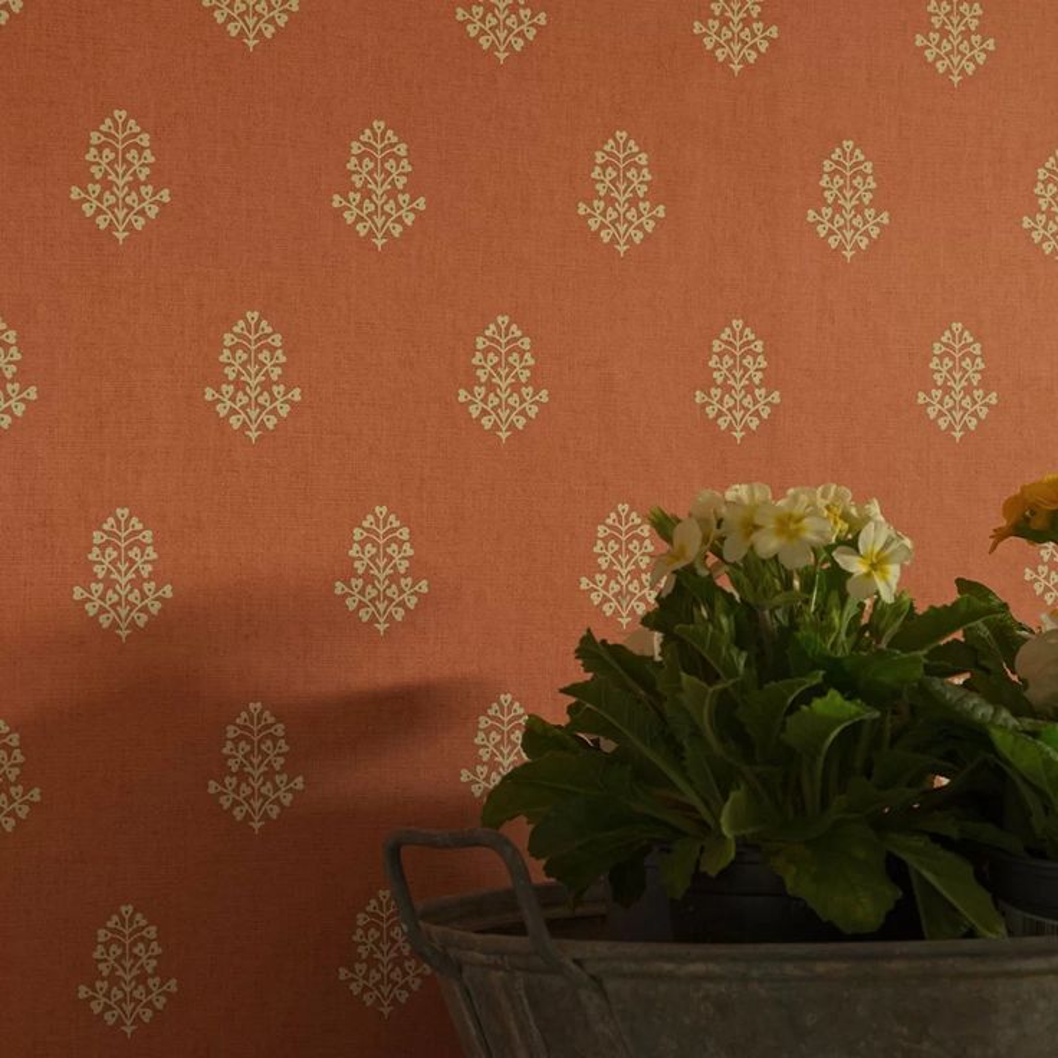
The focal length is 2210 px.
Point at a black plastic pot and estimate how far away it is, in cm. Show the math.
Pixel: (742, 909)
Edges: (610, 906), (914, 912)
Span in the image = √((914 − 610)² + (912 − 906)²) = 304 px
Actual span ≈ 12.3 cm
Distance = focal length × actual span ÷ span in the image = 2210 × 12.3 ÷ 304 = 89.4 cm
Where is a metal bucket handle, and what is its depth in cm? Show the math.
Pixel: (516, 883)
Edges: (385, 845), (594, 982)
Span in the image = √((594 − 385)² + (982 − 845)²) = 250 px
Actual span ≈ 9.8 cm
Distance = focal length × actual span ÷ span in the image = 2210 × 9.8 ÷ 250 = 86.6 cm
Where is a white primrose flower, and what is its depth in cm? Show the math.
Pixel: (874, 561)
Edges: (860, 598), (889, 525)
Span in the image = √((889 − 860)² + (598 − 525)²) = 79 px
Actual span ≈ 3.3 cm
Distance = focal length × actual span ÷ span in the image = 2210 × 3.3 ÷ 79 = 92.3 cm
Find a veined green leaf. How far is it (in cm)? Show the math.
Pixel: (630, 730)
Edges: (574, 683), (710, 820)
Span in the image = √((710 − 574)² + (820 − 683)²) = 193 px
Actual span ≈ 8.0 cm
Distance = focal length × actual span ÷ span in the image = 2210 × 8.0 ÷ 193 = 91.6 cm
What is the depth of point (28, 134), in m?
1.058
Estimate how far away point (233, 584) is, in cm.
106.2
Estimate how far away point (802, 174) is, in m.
1.157
